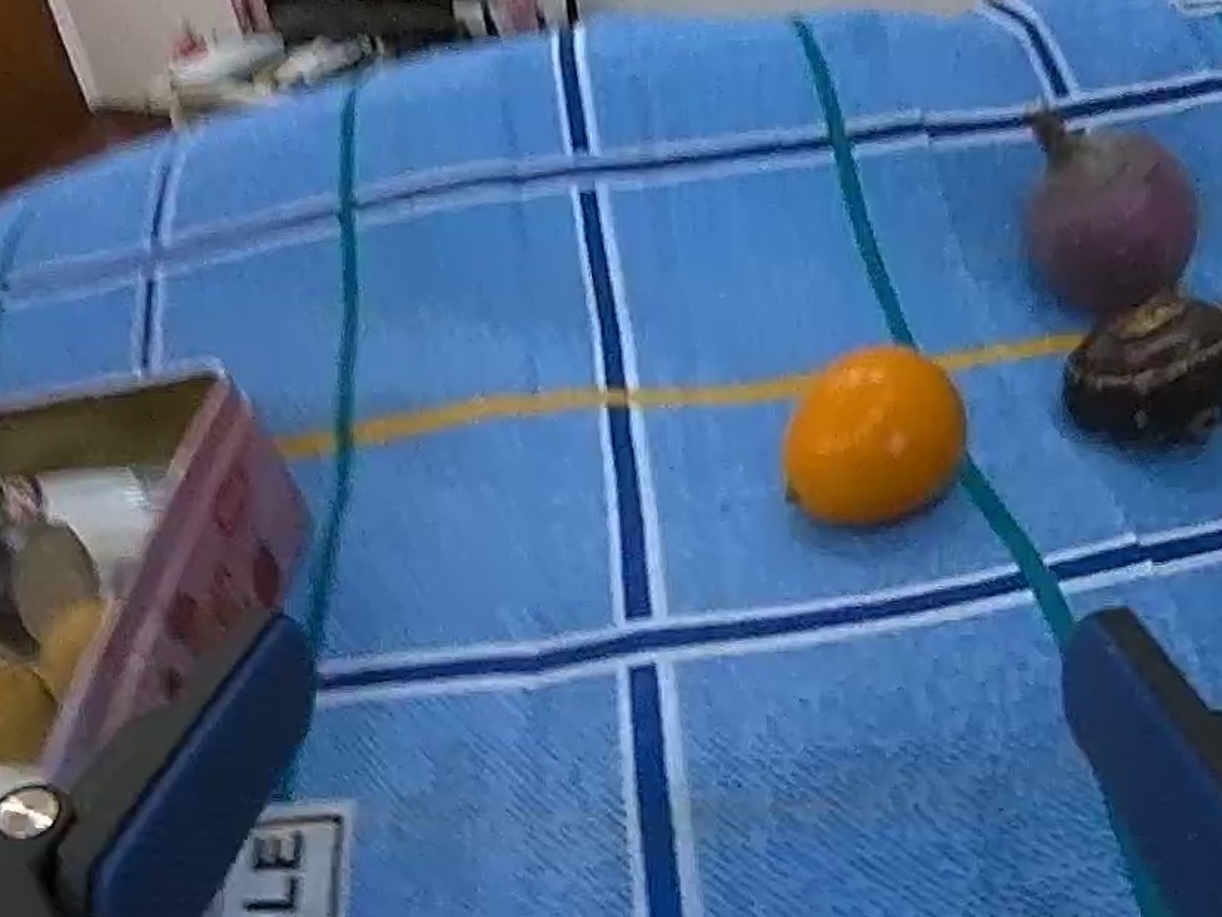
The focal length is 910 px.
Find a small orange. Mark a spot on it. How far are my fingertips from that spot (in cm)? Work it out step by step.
Where the fingertips would meet: at (686, 596), depth ≈ 13.1 cm
Small orange: at (878, 425), depth ≈ 18.6 cm
Forward = object depth - fingertip depth = 18.6 - 13.1 = 5.5 cm
Right of the fingertips ≈ 4.0 cm
Down from the fingertips ≈ -2.1 cm
Total distance = √(forward² + right² + down²) = √(5.5² + 4.0² + (-2.1)²) = 7.1 cm
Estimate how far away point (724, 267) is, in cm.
26.4
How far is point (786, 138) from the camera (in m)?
0.27
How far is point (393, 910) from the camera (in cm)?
13.5
